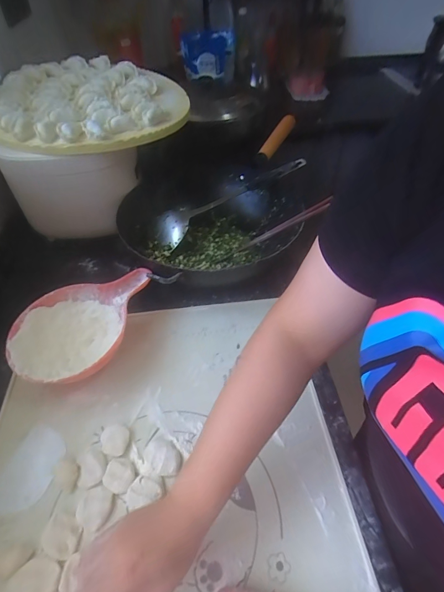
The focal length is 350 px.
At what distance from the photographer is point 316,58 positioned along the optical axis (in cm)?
135.4

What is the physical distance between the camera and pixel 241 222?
74.3 cm

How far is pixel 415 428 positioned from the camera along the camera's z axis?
21.9 centimetres

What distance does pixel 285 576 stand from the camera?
362 mm

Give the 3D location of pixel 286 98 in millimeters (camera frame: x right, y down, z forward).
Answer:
(226, -691, 1232)

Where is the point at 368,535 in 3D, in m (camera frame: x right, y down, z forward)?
(0.160, 0.262, 0.384)

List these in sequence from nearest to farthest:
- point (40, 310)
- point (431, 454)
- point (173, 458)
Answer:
1. point (431, 454)
2. point (173, 458)
3. point (40, 310)

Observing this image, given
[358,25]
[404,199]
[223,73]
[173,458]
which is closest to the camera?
[173,458]

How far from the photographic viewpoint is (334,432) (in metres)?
0.46

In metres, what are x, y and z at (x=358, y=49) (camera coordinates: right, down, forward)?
(0.555, -1.004, 1.433)

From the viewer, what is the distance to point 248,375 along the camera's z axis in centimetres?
34.7

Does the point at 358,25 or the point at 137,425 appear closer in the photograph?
the point at 137,425

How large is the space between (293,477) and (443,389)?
0.913 feet

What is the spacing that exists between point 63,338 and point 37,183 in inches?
11.14

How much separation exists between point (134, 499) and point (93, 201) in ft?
1.72

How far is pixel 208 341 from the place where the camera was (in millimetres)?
563

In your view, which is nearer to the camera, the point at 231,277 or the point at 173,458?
the point at 173,458

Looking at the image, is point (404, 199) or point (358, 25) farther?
point (358, 25)

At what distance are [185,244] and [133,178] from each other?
15.9 centimetres

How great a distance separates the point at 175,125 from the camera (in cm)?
64.5

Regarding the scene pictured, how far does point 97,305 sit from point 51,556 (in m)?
0.33

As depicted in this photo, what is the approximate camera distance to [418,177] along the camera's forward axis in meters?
0.84

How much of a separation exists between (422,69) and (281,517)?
5.378 ft
